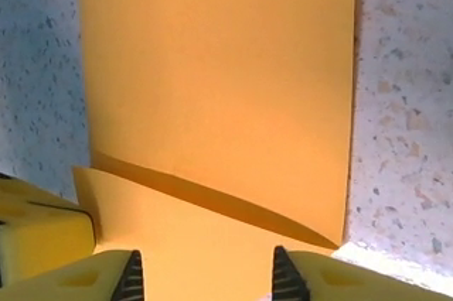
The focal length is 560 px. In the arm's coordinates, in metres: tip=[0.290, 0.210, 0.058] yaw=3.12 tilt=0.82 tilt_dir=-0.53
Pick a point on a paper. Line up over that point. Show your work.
Paper: at (220, 10)
Going straight down, the gripper lands at: (356, 202)
Error right in the picture ≈ -0.040 m
Error up in the picture ≈ 0.045 m
Picture right, in the arm's axes = (cos(yaw), sin(yaw)) = (cos(3.12), sin(3.12)) = (-1.000, 0.022)
Picture up, in the arm's axes = (-sin(yaw), cos(yaw)) = (-0.022, -1.000)
Move = error right × picture right + error up × picture up = -0.040 × (-1.000, 0.022) + 0.045 × (-0.022, -1.000) = (0.039, -0.046) m
Target = tip + move = (0.290, 0.210) + (0.039, -0.046) = (0.329, 0.164) m
Distance to move = √(0.039² + (-0.046)²) = 0.060 m
Already lined up (within 0.02 m)? 0.060 ≥ 0.02, so no
